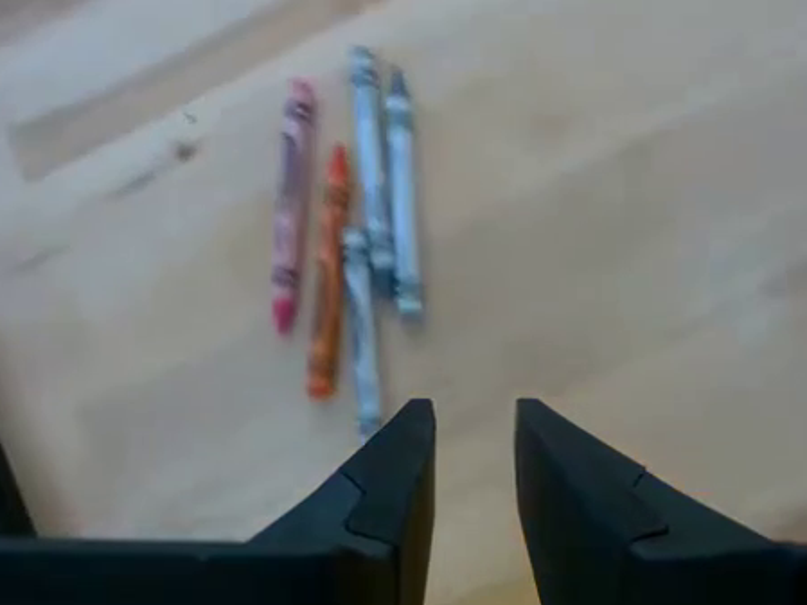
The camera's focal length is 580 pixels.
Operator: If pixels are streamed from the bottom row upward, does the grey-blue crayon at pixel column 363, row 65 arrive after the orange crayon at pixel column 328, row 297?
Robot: yes
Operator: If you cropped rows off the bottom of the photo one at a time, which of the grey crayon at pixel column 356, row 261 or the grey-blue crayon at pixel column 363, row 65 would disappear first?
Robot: the grey crayon
